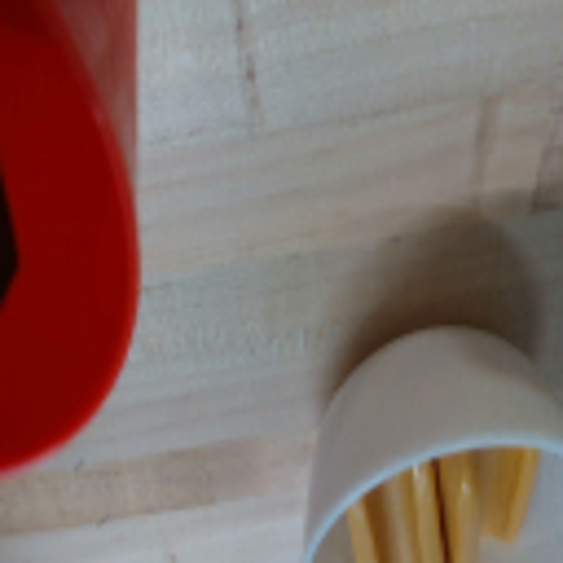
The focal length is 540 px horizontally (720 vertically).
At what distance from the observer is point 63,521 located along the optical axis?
250mm

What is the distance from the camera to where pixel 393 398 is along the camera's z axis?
16.9 cm

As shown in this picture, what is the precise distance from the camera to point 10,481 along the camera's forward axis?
0.233 metres

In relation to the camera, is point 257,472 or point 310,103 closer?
point 310,103

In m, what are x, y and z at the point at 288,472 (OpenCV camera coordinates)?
(0.003, 0.064, 0.240)

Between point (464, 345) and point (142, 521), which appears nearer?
point (464, 345)

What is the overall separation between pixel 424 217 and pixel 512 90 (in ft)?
0.122

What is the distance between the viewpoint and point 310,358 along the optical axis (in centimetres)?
20.3

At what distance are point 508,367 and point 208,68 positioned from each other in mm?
113

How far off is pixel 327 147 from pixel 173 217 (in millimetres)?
50

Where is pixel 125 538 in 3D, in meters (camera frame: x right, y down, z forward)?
(-0.075, 0.092, 0.260)

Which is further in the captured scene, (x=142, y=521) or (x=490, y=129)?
(x=142, y=521)

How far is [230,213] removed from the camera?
0.551 feet

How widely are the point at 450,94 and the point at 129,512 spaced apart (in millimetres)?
192

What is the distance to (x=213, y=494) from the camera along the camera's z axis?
0.806ft

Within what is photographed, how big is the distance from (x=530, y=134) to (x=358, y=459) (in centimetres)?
8.8

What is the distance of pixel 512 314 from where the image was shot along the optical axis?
0.646ft

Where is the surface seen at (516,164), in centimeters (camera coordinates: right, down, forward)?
(7.1, -2.6, 16.5)

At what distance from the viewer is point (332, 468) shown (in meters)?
0.175

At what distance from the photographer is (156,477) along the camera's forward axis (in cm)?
23.7

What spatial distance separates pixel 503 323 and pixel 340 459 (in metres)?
0.074
